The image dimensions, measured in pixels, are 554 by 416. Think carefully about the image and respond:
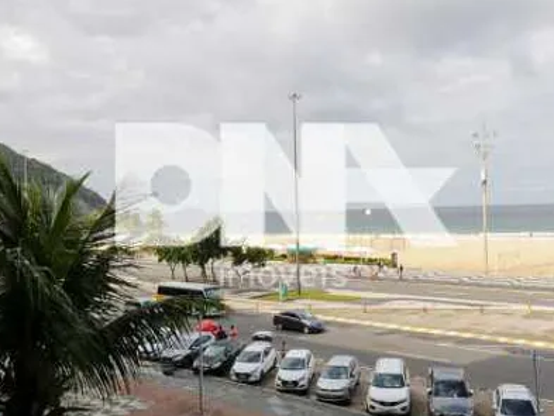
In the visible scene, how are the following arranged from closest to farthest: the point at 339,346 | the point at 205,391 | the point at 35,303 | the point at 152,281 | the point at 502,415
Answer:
the point at 35,303 → the point at 502,415 → the point at 205,391 → the point at 339,346 → the point at 152,281

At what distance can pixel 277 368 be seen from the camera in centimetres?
2686

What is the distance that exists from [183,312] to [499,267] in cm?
6632

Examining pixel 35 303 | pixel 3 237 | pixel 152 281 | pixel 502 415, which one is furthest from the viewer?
pixel 152 281

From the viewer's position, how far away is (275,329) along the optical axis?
35860 millimetres

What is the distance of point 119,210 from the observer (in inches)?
333

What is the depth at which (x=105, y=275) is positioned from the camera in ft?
27.4

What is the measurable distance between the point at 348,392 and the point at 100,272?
16.0 m

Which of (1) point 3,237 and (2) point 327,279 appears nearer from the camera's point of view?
(1) point 3,237

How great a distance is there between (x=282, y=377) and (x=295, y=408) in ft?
7.05

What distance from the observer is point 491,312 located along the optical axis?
39.0m

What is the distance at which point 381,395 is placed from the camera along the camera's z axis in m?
20.2

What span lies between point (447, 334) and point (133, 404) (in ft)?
61.2

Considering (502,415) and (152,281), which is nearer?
(502,415)

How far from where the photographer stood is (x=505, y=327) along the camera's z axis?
33.9 meters

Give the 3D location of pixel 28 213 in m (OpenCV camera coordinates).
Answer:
(-3.47, 0.10, 8.01)

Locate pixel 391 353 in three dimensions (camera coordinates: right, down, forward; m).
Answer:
(5.83, 7.46, 28.87)

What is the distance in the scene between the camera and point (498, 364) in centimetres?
2625

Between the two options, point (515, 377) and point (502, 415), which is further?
point (515, 377)

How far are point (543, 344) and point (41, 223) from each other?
2889 centimetres

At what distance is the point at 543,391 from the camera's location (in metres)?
22.7

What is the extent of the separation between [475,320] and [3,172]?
111ft

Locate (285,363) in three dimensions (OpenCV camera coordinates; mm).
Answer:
(372, 6712, 24397)
